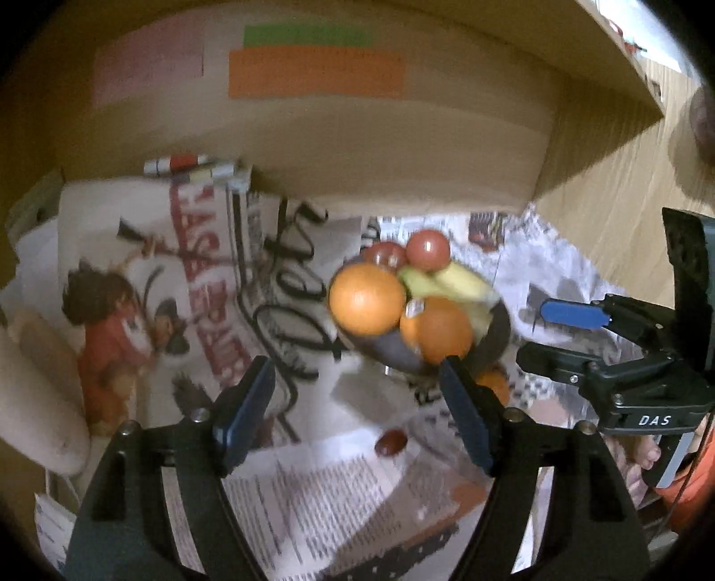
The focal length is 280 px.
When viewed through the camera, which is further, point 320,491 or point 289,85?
point 289,85

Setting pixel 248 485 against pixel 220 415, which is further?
pixel 248 485

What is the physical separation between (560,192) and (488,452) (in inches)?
19.82

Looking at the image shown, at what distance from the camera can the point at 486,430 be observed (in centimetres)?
6.7

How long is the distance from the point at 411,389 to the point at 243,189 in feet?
0.71

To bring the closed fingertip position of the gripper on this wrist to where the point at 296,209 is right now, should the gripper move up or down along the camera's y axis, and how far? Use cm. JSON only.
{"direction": "up", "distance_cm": 11.1}

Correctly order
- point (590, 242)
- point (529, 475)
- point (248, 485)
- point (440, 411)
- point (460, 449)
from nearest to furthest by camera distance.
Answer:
point (529, 475) < point (248, 485) < point (460, 449) < point (440, 411) < point (590, 242)

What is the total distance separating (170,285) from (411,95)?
0.34 meters

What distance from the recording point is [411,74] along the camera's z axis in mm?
259

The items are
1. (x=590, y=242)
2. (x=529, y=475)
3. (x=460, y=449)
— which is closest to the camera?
(x=529, y=475)

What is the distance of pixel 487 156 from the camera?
0.37 metres

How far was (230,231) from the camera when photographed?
21.2cm

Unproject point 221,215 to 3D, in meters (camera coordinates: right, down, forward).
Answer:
(-0.110, -0.059, 0.199)

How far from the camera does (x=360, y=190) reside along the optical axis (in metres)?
0.35

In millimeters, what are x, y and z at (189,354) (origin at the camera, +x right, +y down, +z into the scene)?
(-157, 61, 216)

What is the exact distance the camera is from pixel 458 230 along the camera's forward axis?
0.43 m

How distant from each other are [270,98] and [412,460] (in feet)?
1.21

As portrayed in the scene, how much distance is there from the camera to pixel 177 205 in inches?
6.73

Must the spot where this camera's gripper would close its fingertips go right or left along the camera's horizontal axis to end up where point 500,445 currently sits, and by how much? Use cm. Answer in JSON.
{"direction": "right", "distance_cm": 4.1}

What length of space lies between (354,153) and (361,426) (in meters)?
0.30

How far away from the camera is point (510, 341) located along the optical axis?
0.26 metres

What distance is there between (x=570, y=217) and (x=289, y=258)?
0.47 m

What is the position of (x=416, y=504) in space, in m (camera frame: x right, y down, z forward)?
(0.040, 0.147, 0.142)

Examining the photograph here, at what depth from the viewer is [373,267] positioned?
0.778 ft

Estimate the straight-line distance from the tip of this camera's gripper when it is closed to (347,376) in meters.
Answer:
0.10

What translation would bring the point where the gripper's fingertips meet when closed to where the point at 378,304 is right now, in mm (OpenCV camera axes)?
(17, -22, 86)
